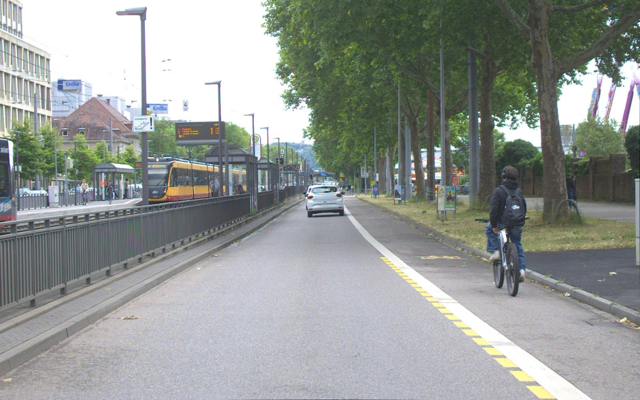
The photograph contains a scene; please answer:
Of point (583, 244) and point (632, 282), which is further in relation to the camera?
point (583, 244)

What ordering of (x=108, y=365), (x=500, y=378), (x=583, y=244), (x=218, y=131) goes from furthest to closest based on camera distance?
(x=218, y=131)
(x=583, y=244)
(x=108, y=365)
(x=500, y=378)

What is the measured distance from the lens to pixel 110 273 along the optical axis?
16136 mm

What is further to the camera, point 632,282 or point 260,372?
point 632,282

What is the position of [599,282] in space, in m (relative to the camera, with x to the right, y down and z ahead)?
(4.32, 1.31, 17.55)

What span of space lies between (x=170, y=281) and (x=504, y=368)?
8.64 metres

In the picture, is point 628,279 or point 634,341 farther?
point 628,279

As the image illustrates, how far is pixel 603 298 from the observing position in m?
15.2

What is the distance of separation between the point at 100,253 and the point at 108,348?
15.3ft

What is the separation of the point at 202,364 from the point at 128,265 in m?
7.64

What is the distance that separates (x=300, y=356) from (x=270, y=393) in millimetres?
1767

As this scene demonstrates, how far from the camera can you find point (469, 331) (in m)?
12.5

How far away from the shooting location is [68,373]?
9311 millimetres

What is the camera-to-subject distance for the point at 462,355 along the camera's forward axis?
10.6 m

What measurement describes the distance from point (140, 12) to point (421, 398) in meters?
14.3

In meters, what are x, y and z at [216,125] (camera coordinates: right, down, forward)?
(-3.41, -2.37, 38.49)

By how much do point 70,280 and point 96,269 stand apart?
138cm

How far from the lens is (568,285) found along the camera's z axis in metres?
17.2

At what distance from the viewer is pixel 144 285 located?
53.8ft

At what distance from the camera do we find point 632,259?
21.3 metres

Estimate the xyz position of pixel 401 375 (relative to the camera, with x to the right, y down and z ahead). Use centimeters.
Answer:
(68, 147, 938)

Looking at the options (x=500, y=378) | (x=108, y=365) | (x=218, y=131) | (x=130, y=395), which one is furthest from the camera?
(x=218, y=131)

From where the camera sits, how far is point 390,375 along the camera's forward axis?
9.47m
